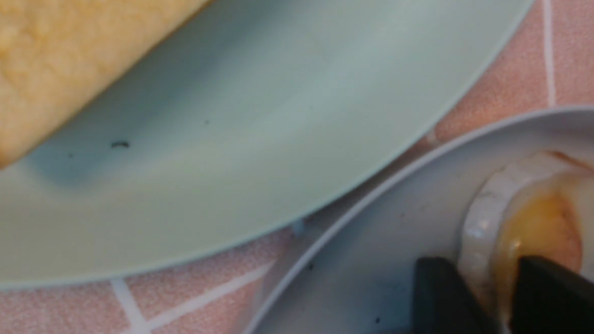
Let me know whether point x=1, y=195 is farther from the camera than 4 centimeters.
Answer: Yes.
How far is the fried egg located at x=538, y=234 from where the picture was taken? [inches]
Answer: 4.3 inches.
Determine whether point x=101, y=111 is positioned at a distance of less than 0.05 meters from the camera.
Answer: No.
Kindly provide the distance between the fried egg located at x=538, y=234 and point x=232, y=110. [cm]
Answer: 7.7 centimeters.
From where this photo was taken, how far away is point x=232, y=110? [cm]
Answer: 9.3 centimeters.
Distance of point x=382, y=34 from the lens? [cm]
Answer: 10.2 centimeters.
